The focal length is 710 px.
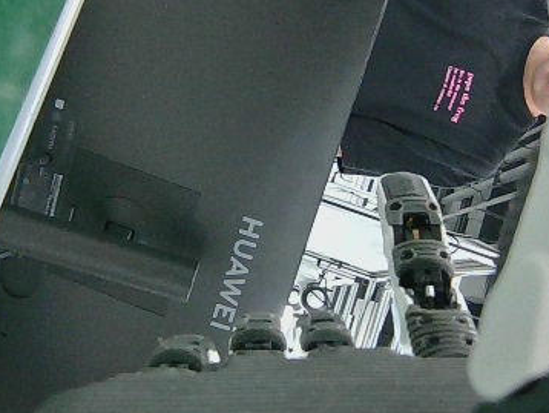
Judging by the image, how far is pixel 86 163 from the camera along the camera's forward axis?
0.627m

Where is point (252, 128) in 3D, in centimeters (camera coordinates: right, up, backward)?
(-1.9, 6.6, -59.6)

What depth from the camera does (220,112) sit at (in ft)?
1.962

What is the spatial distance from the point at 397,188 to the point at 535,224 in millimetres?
141

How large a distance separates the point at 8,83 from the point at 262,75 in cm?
37.1

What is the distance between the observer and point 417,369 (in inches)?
3.84

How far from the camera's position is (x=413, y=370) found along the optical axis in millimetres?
97

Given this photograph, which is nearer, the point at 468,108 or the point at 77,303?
the point at 77,303

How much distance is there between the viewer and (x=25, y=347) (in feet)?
2.225

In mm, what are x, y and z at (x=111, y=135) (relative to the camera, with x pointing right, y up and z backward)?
(-142, 62, -619)

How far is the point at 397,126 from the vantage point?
1.115 m

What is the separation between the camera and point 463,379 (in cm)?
9.3

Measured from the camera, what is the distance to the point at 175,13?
1.942 ft

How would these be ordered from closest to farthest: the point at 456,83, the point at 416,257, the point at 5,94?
the point at 416,257
the point at 5,94
the point at 456,83

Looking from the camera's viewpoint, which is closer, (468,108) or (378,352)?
(378,352)

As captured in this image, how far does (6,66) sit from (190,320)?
437 mm

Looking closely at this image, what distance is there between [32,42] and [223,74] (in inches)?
14.17

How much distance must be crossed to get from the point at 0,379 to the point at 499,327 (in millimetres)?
699

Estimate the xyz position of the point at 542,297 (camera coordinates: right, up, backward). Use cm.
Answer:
(2.7, -0.9, -7.3)

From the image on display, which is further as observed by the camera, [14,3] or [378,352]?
[14,3]

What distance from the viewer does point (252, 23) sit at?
1.908 ft

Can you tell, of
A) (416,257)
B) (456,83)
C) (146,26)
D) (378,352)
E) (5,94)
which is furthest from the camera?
(456,83)

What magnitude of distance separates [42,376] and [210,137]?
0.286 meters
